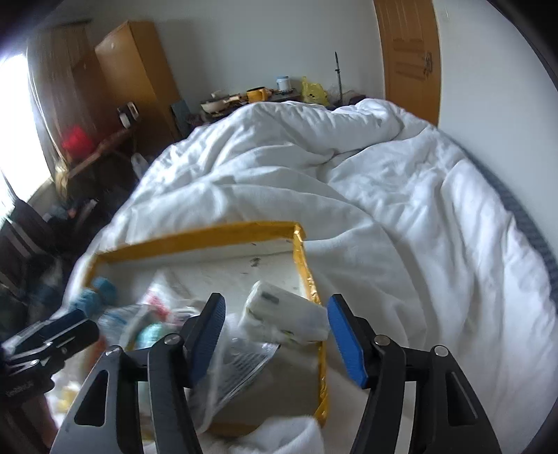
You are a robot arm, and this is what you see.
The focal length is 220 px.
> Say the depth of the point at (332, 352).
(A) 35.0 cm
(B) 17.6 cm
B
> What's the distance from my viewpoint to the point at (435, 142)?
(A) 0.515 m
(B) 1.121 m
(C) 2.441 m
A
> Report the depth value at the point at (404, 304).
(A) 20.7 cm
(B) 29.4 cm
A
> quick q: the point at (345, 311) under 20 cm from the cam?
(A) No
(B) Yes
B
